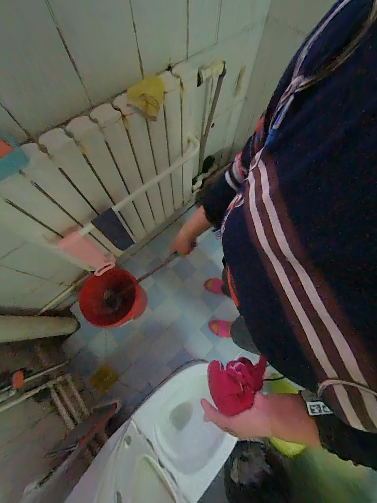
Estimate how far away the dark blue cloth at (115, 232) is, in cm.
77.6
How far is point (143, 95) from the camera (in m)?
0.58
